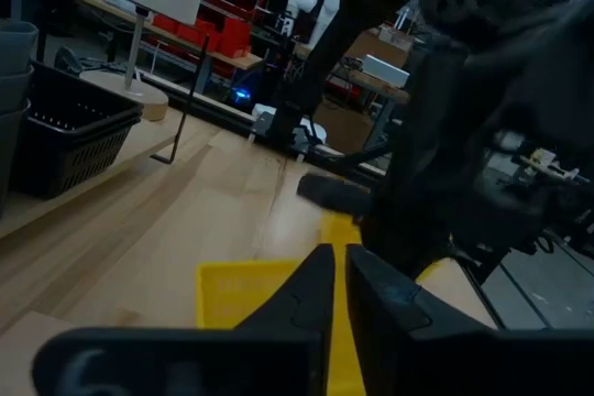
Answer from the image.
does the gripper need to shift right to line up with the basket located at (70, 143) No.
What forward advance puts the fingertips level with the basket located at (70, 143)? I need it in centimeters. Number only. 14.9
